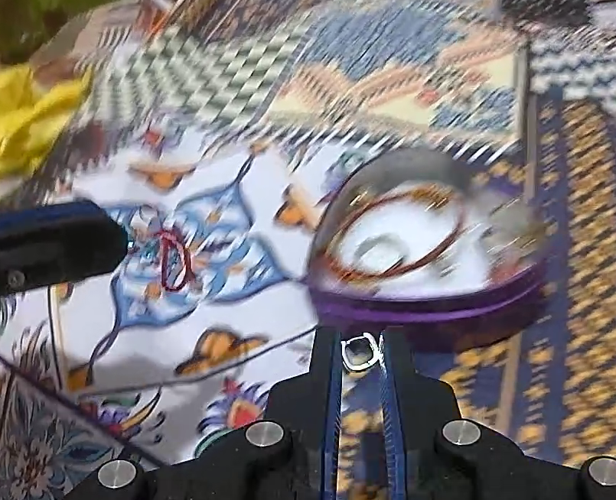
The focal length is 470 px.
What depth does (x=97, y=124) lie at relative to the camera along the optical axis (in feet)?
1.17

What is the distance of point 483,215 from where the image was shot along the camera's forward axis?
0.19 m

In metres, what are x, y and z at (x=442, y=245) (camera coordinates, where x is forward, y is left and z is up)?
(0.189, -0.055, 0.002)

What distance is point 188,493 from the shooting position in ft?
0.22

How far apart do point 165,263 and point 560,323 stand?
0.19 meters

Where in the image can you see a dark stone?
(359,353)

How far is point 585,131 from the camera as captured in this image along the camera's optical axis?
0.25m

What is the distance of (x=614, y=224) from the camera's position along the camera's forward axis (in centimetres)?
19.7

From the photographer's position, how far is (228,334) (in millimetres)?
209

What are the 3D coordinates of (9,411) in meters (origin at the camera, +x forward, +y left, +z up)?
(0.171, 0.134, -0.073)

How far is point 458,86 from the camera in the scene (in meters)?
0.29

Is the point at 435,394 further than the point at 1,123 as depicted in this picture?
No

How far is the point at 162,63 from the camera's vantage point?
18.56 inches

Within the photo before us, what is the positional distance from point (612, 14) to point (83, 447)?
0.71 meters

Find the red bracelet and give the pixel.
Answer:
(174, 260)

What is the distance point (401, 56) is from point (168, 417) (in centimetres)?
27.6

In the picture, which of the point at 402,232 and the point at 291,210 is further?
the point at 291,210

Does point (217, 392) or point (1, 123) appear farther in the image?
point (1, 123)

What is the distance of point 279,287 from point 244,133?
0.13 meters
